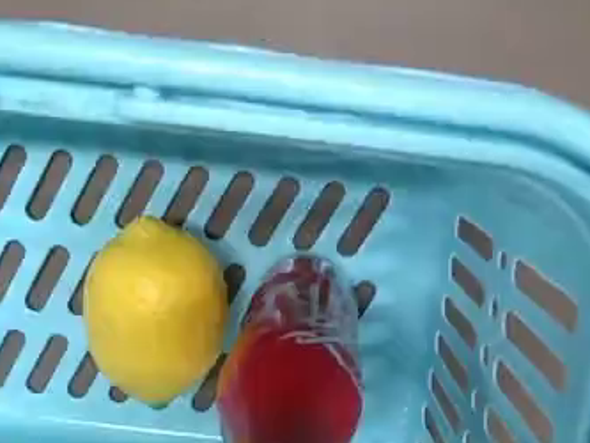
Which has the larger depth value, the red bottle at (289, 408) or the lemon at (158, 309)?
The lemon.
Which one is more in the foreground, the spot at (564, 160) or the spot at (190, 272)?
The spot at (564, 160).
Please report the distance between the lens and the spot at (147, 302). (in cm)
28.8 cm.
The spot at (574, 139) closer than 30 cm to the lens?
Yes.
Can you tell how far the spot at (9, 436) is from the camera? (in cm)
35.4 cm.
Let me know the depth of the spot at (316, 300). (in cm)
28.0 cm.
